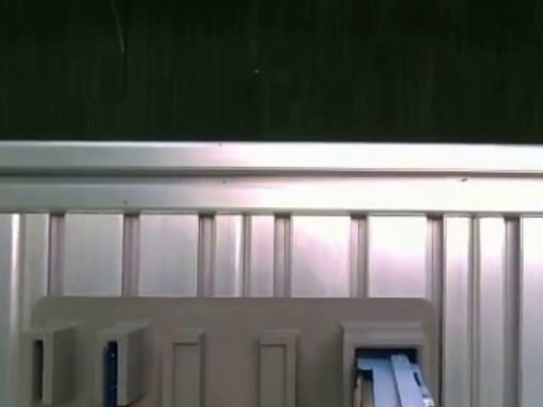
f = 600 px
Seen from the camera, the stand at [232, 331] lies at a depth of 29 centimeters.
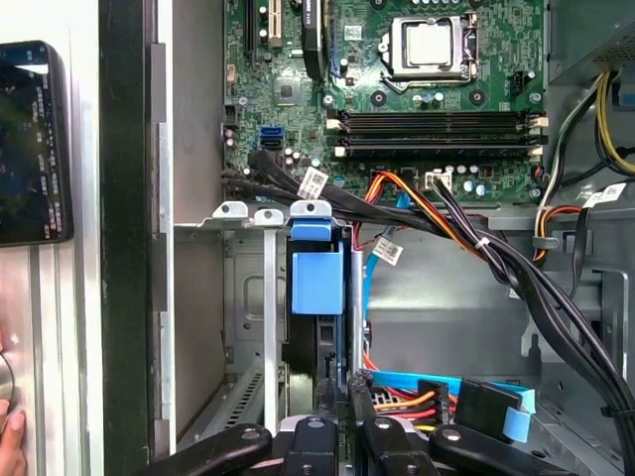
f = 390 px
Seen from the camera, pixel [73, 154] lies at a depth of 33 centimeters.
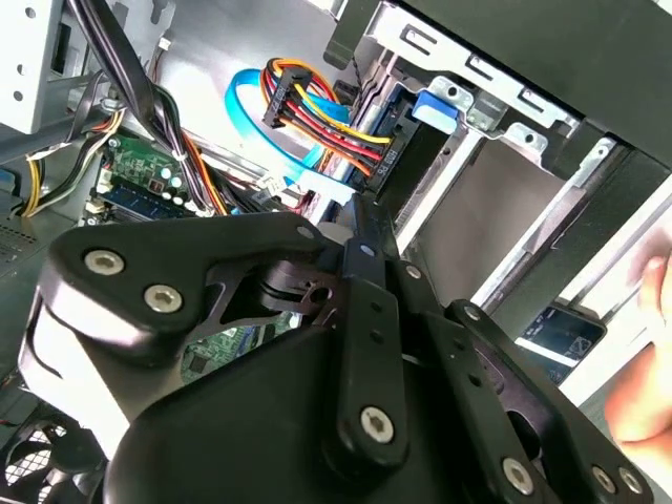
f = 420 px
Seen from the camera, pixel [361, 473] lies at a depth of 6 centimeters.
